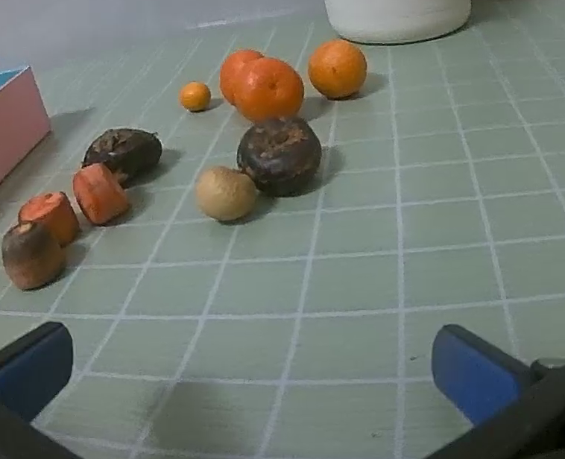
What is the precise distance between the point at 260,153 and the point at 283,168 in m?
0.01

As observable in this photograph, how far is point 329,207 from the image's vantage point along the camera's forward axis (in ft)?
0.82

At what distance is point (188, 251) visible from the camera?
0.24 m

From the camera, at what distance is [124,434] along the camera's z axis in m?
0.16

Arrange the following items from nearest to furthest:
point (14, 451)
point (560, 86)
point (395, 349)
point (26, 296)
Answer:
point (14, 451) < point (395, 349) < point (26, 296) < point (560, 86)

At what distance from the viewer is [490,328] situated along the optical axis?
0.17 metres

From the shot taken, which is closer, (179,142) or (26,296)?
(26,296)

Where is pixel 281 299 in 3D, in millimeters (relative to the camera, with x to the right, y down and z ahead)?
(0, 26, 206)

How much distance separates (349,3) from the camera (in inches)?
16.60

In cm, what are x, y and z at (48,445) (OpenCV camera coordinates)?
(-3.0, 2.9, 6.4)

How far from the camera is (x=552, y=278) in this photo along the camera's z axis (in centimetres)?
18.3

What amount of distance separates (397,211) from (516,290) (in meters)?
0.07

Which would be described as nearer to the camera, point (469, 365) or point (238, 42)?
point (469, 365)

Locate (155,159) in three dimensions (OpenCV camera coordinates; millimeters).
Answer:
(-73, -40, 313)

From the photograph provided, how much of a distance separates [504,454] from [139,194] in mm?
263

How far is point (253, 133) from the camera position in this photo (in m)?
0.27

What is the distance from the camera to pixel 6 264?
23.7 cm

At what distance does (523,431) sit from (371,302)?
0.13 m

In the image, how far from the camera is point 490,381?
10.2cm

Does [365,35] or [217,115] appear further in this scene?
[365,35]

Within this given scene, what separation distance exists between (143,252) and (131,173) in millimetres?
71

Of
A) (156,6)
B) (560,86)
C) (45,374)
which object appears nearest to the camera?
(45,374)

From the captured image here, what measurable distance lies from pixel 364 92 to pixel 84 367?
0.821 ft
